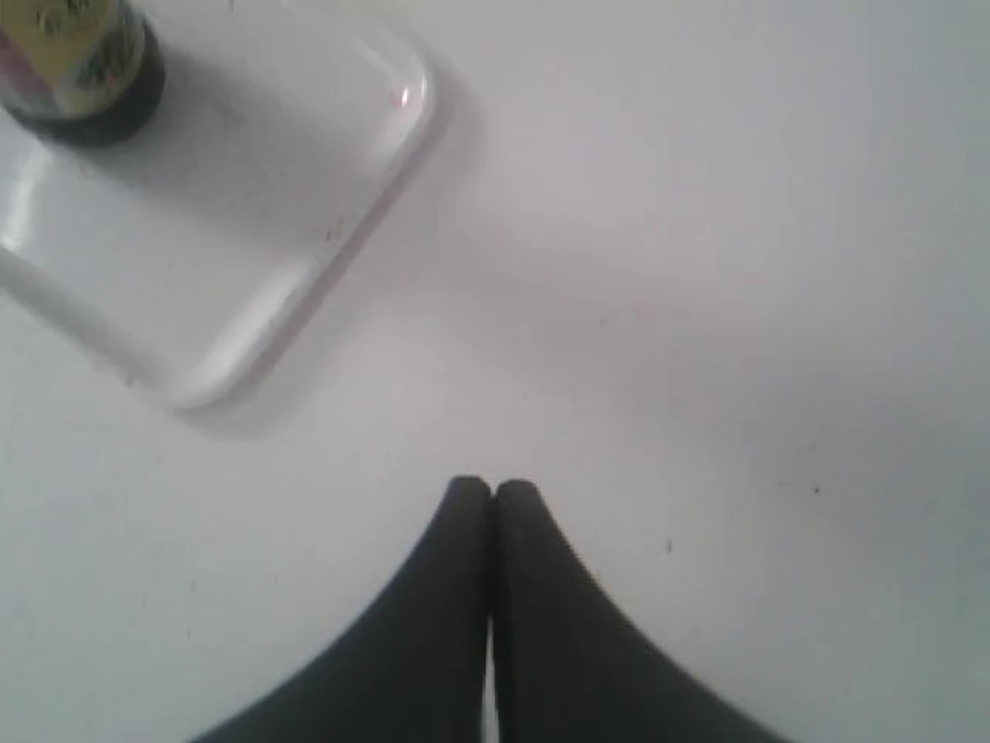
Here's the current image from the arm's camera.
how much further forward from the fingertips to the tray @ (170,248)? About 22.8 cm, forward only.
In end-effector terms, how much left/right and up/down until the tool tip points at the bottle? Roughly 14.7 cm to the left and 6.8 cm up.
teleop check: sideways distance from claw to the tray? I'd say 13.7 cm to the left.
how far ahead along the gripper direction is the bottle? Looks like 19.7 cm.
